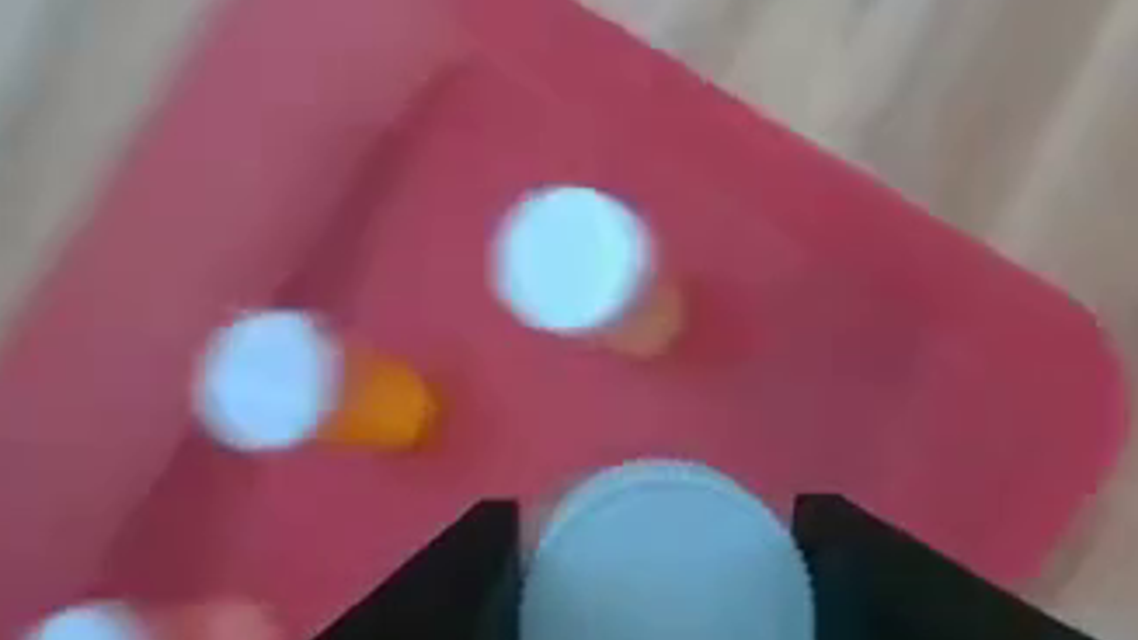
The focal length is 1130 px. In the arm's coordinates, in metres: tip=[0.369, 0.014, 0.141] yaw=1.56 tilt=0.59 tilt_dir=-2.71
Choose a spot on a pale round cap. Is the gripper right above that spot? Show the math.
Pale round cap: at (666, 610)
Spot straight below the gripper: (653, 548)
Error right in the picture ≈ 0.004 m
Error up in the picture ≈ -0.005 m
Picture right, in the arm's axes = (cos(yaw), sin(yaw)) = (cos(1.56), sin(1.56)) = (0.011, 1.000)
Picture up, in the arm's axes = (-sin(yaw), cos(yaw)) = (-1.000, 0.011)
Move = error right × picture right + error up × picture up = 0.004 × (0.011, 1.000) + (-0.005) × (-1.000, 0.011) = (0.005, 0.004) m
Target = tip + move = (0.369, 0.014) + (0.005, 0.004) = (0.374, 0.018) m
Length of the move = √(0.005² + 0.004²) = 0.006 m
Lined up (within 0.02 m)? 0.006 < 0.02, so yes
